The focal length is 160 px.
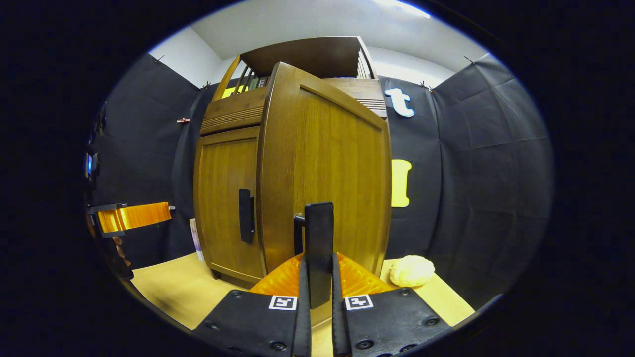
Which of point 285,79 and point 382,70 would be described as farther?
point 382,70

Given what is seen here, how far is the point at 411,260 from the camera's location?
460 millimetres

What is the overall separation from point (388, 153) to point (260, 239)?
306 millimetres

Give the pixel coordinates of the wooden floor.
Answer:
(168,287)

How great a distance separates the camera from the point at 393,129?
0.875 m

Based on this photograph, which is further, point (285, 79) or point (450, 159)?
point (450, 159)

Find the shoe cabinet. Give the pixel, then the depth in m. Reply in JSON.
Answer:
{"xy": [232, 111], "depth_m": 0.377}

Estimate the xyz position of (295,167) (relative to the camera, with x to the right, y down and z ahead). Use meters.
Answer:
(-0.023, -0.017, 0.155)

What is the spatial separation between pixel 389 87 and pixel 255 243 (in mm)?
1326

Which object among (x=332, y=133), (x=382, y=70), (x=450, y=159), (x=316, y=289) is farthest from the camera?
(x=382, y=70)

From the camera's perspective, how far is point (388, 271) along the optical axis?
55.4 centimetres

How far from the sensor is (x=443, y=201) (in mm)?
808

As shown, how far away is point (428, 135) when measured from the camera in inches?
33.95

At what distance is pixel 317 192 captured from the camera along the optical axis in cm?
17.8

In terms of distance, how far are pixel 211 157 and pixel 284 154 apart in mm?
365

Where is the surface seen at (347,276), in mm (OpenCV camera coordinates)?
(20, 75, 93)

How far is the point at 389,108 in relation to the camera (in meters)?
0.883

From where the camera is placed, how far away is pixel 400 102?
868mm

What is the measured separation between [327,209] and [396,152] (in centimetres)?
90.9
